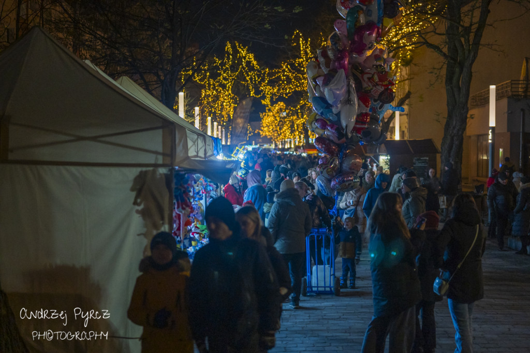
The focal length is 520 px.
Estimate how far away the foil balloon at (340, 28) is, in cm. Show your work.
Edges: (341, 19), (341, 34)
True size ≈ 28.7 cm
Apparent size = 34 - 19 = 15 px
Distance from the camera = focal length * true size / apparent size = 520 * 28.7 / 15 = 994.9 cm
